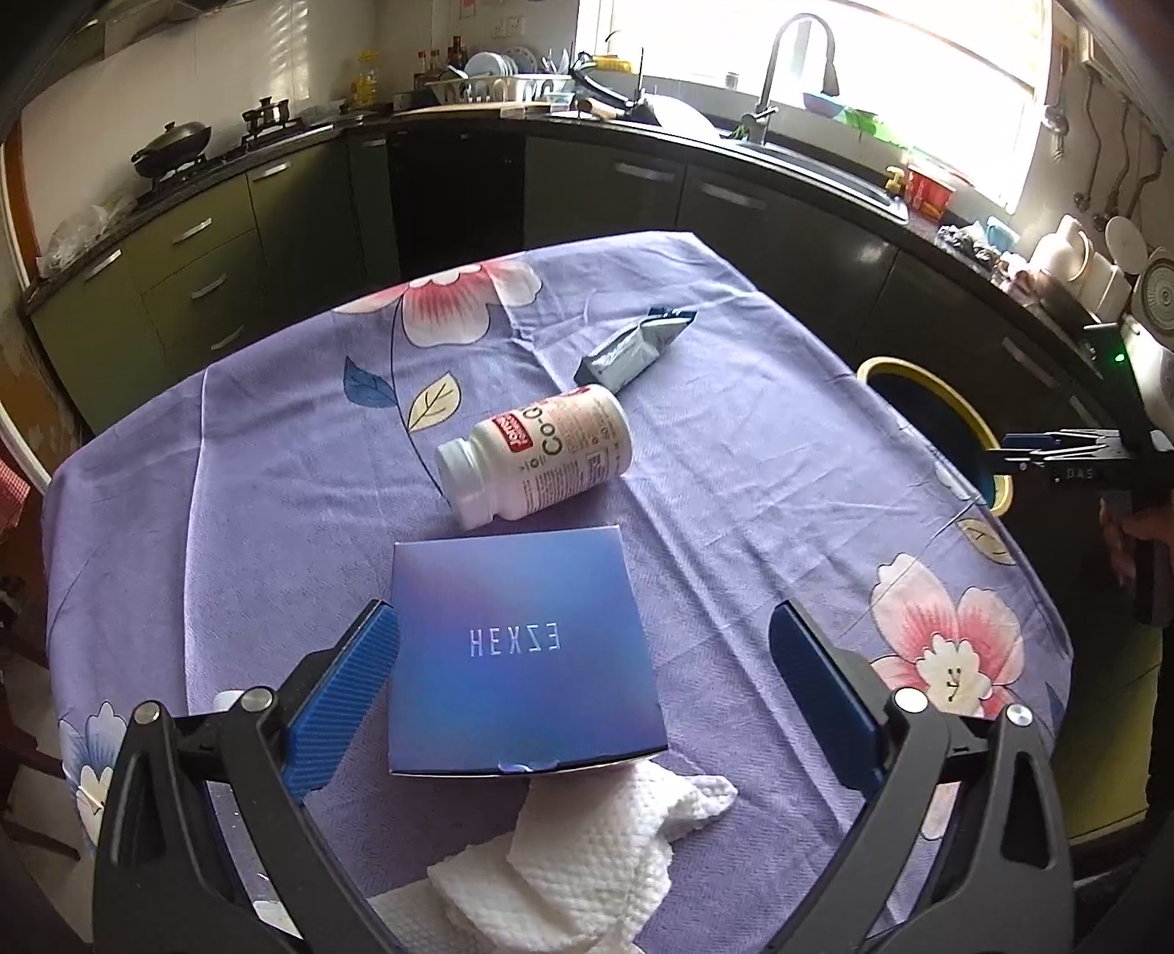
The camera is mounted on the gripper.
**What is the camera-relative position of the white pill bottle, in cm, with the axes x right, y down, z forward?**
(-1.9, -1.0, 18.5)

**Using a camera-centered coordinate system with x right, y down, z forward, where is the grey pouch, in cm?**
(3.3, -8.6, 27.8)

